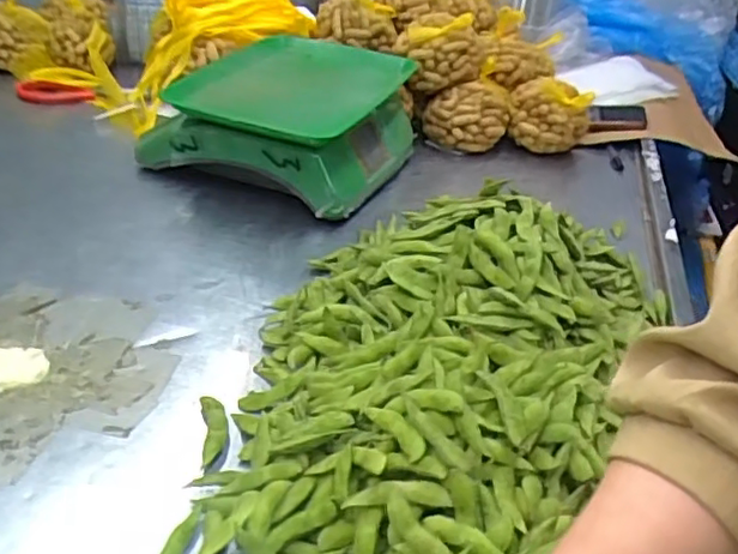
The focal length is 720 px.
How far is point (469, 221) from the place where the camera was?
0.67m

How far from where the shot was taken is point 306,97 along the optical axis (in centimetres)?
81.2

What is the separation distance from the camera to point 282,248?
77.4 centimetres

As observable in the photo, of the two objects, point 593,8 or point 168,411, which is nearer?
point 168,411

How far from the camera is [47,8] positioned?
1147 mm

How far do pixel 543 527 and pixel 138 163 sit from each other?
647 mm

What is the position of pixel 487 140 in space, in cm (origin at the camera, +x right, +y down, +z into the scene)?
(16.0, -18.4, 98.3)

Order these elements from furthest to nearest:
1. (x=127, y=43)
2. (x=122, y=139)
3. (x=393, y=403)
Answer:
(x=127, y=43) → (x=122, y=139) → (x=393, y=403)

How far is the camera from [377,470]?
1.438 ft

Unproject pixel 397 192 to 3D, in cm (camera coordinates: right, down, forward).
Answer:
(3.5, -10.4, 89.3)

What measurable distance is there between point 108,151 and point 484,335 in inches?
22.94

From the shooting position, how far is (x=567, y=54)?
1211 mm

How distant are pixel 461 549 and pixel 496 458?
0.07 m

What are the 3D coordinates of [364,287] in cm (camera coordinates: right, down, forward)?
(-0.4, 0.9, 64.0)

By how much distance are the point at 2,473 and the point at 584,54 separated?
1107 millimetres

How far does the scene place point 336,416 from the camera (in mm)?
496

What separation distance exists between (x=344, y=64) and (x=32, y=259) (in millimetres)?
432

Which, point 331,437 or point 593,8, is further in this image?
point 593,8

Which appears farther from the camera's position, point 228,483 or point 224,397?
point 224,397

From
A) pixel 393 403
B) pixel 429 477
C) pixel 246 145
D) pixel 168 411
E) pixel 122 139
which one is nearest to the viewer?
pixel 429 477

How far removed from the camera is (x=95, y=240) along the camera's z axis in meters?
0.75

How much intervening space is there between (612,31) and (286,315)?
0.93 metres

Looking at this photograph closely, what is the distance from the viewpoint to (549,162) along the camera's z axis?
3.276ft
